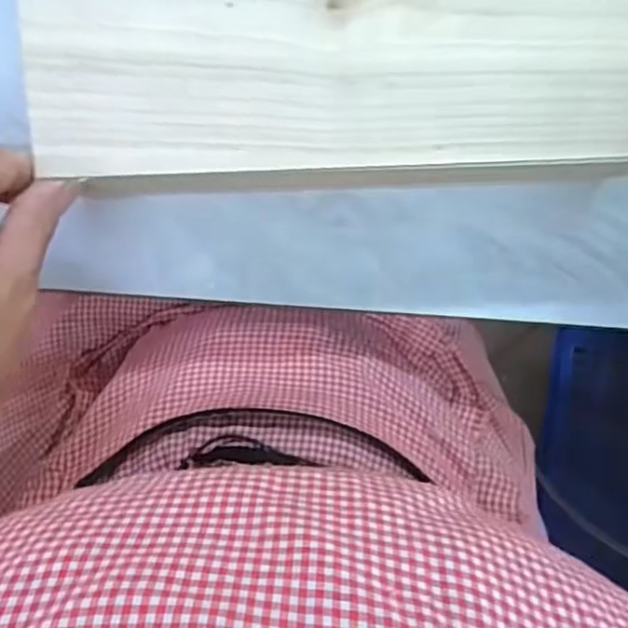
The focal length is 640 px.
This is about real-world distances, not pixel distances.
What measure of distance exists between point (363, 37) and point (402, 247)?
109 millimetres

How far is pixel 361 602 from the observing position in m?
0.149

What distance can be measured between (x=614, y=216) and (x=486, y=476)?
16.0 cm

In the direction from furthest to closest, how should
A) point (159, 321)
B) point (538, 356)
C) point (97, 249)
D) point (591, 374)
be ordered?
point (538, 356), point (591, 374), point (159, 321), point (97, 249)

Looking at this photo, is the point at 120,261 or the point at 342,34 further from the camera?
the point at 120,261

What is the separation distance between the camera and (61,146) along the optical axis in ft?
0.936

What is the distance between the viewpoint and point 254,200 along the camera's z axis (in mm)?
352

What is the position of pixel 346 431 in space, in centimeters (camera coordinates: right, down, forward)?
(1.8, 6.5, 34.8)

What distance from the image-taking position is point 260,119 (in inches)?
11.47

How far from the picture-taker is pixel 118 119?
287 mm

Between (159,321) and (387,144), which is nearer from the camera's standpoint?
(387,144)

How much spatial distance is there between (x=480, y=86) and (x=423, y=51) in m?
0.029

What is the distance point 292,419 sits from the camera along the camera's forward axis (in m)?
0.350

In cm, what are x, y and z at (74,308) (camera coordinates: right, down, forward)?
(-16.7, -0.3, 44.4)

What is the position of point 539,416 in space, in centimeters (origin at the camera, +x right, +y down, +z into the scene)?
(38.3, 17.6, 107.9)

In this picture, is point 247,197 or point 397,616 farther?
point 247,197

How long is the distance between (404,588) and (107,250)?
25.1cm

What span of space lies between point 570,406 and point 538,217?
28.42 inches

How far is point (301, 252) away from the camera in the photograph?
1.162 ft

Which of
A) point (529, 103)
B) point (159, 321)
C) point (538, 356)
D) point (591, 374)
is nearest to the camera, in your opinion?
point (529, 103)

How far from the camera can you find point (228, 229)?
352 mm

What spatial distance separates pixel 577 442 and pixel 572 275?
0.670 metres

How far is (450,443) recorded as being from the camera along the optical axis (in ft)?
1.221
